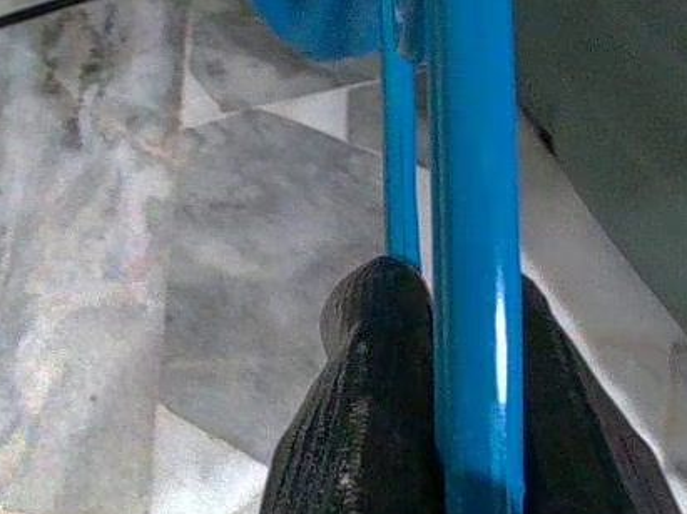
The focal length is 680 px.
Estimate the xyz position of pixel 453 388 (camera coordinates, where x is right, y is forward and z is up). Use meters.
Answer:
(0.010, 0.059, -0.011)

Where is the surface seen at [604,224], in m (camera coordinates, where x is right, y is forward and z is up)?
(0.321, 0.820, 0.040)

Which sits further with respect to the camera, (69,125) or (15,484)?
(69,125)

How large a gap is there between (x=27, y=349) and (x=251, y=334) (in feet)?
0.866

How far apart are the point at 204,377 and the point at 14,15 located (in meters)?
0.663

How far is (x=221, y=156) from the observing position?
0.931m

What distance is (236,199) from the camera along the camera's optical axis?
898 millimetres

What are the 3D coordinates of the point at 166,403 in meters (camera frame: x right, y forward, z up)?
(-0.200, 0.777, -0.166)

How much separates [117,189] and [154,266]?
13.1cm

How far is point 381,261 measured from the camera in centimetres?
9.5

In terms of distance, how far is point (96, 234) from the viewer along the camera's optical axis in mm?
882

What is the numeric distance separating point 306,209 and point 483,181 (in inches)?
32.79

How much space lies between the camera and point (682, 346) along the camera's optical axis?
0.804m

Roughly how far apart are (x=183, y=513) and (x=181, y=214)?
1.212 feet

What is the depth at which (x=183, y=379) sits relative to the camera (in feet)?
2.588

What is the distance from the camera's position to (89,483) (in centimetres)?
73.9

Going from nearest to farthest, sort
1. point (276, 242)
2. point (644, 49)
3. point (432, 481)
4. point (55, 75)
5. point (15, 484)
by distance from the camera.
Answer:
1. point (432, 481)
2. point (644, 49)
3. point (15, 484)
4. point (276, 242)
5. point (55, 75)

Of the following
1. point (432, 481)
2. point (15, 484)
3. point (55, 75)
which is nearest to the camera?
point (432, 481)

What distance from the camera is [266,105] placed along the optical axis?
3.180 feet

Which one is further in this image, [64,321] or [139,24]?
[139,24]

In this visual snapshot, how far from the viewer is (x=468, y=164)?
0.198ft

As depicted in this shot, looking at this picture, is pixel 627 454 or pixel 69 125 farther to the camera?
pixel 69 125

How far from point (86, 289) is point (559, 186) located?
2.037 feet
